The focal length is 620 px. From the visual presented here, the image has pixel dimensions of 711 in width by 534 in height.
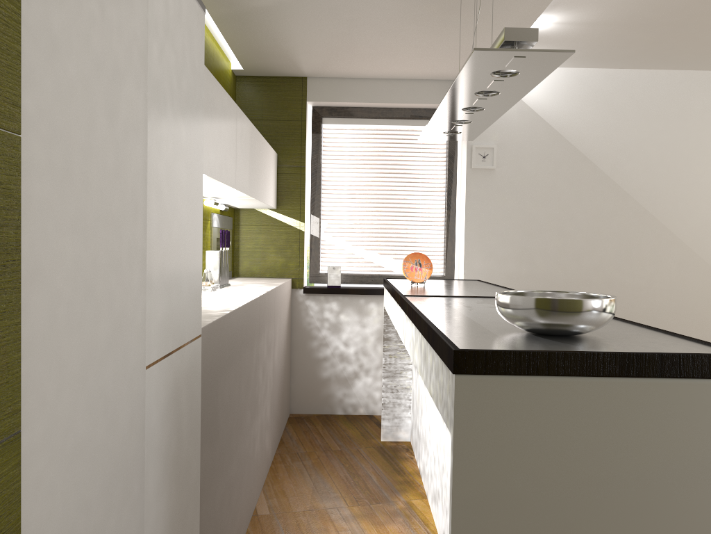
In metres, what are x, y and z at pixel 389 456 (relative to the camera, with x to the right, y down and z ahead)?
(0.22, 1.22, 3.97)

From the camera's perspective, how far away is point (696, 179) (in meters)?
4.78

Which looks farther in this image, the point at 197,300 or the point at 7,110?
the point at 197,300

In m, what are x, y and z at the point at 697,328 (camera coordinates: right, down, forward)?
(2.68, 0.48, 4.82)

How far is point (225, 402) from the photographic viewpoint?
2.35 metres

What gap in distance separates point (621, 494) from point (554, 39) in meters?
3.51

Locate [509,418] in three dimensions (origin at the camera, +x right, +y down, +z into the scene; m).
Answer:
(0.34, 0.33, 1.34)

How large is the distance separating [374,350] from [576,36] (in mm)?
2682

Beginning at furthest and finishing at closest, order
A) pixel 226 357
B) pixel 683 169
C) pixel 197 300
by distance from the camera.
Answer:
pixel 683 169 > pixel 226 357 > pixel 197 300

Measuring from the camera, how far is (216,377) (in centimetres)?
218

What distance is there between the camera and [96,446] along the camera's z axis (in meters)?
1.14

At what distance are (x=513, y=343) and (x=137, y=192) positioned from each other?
36.4 inches

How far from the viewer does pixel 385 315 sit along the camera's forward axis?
14.0 ft

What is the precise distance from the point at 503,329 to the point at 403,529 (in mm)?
1665

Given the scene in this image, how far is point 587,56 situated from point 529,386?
151 inches

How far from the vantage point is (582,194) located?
477cm

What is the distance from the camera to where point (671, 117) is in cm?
476

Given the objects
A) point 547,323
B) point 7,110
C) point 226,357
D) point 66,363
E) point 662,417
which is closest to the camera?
point 7,110

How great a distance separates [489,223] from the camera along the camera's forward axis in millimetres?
4778

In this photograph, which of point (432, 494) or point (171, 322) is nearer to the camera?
point (171, 322)

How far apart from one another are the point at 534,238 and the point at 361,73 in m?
1.84

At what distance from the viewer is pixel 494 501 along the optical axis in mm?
1345

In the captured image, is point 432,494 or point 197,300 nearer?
point 197,300
